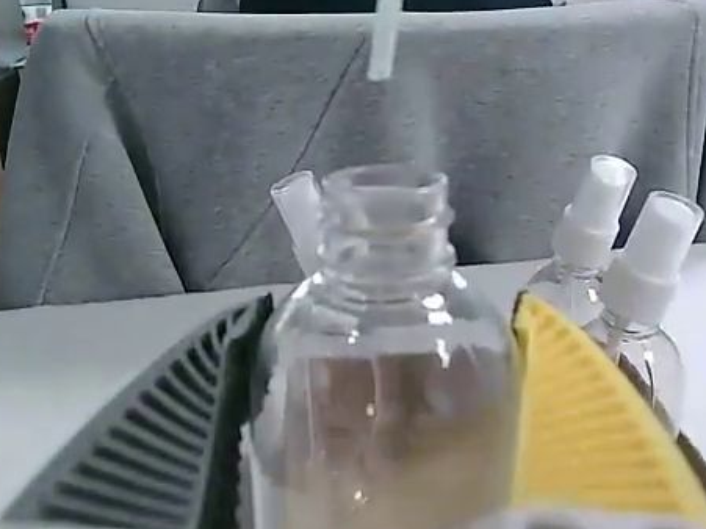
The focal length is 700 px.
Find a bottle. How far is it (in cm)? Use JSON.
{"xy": [385, 377], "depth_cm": 9.7}
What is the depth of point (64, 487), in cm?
7.9
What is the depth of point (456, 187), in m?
0.483
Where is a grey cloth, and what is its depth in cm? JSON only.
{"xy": [158, 122], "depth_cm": 42.6}
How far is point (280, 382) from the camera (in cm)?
10.2
